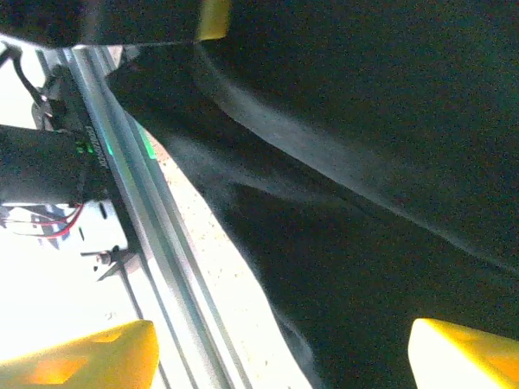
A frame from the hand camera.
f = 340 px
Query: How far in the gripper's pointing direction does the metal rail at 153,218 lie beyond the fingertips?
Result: ~6.6 inches.
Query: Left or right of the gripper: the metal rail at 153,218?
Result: Left.
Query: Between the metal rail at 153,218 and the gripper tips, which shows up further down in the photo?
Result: The gripper tips.
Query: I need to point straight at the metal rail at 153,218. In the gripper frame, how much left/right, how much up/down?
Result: 3.9 inches left / 2.0 inches down.
